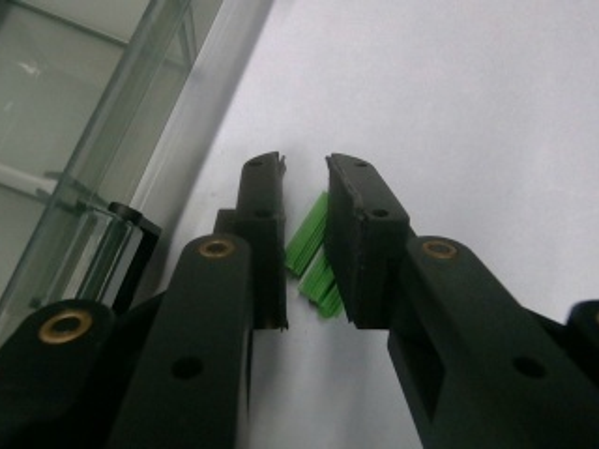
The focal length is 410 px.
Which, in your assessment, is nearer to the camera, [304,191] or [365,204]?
[365,204]

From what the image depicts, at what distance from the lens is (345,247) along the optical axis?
84mm

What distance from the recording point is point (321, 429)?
0.104 meters

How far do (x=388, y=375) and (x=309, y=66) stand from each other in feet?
0.297

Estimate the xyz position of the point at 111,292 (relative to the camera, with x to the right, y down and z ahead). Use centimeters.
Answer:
(-3.7, 1.4, 7.9)

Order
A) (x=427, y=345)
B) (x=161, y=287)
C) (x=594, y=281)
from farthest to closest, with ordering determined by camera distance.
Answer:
(x=594, y=281), (x=161, y=287), (x=427, y=345)

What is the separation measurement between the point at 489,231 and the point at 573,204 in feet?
0.099

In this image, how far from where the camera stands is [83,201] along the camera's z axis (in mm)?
69

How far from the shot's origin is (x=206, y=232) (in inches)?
4.23

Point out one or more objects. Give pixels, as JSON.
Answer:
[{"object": "box wall", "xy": [25, 188]}]

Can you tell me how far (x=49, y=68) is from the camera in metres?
0.107

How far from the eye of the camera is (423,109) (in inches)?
4.91

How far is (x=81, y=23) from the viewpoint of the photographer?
0.351 feet

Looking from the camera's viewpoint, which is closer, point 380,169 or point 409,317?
point 409,317

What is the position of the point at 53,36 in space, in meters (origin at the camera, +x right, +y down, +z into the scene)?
(-0.068, -0.052, 0.108)

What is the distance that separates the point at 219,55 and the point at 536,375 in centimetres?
10.8

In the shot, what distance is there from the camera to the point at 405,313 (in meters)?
0.074

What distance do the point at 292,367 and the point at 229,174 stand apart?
0.178 feet
